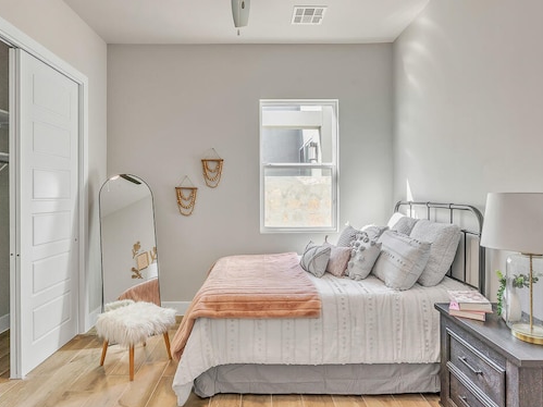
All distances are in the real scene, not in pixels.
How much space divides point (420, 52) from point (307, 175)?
5.25 feet

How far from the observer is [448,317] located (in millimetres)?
2037

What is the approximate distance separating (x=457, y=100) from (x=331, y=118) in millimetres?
1518

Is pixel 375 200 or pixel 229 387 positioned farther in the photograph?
pixel 375 200

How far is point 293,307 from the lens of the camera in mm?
2367

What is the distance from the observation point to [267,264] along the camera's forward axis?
3285 millimetres

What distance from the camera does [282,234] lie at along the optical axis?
13.2 ft

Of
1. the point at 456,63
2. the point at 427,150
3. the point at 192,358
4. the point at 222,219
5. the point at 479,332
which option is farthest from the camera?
the point at 222,219

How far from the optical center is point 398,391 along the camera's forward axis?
244 centimetres

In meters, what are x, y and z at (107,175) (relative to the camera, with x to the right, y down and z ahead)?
(-1.76, -0.30, 3.95)

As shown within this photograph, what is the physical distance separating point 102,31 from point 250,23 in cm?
147

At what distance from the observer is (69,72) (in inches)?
123

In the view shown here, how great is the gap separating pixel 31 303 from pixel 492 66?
3529mm

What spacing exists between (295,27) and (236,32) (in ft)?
1.90

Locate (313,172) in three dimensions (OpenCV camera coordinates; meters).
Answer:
(0.46, -0.34, 4.11)

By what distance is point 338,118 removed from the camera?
4.02 m

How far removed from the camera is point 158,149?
13.0ft

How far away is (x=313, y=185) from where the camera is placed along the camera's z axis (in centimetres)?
412

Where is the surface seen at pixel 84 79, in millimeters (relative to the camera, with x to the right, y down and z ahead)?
(-1732, -1142, 3384)

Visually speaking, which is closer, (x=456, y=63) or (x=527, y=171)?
(x=527, y=171)

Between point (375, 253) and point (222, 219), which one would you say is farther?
point (222, 219)

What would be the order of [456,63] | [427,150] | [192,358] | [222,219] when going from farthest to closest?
1. [222,219]
2. [427,150]
3. [456,63]
4. [192,358]

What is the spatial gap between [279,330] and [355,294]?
1.77 ft
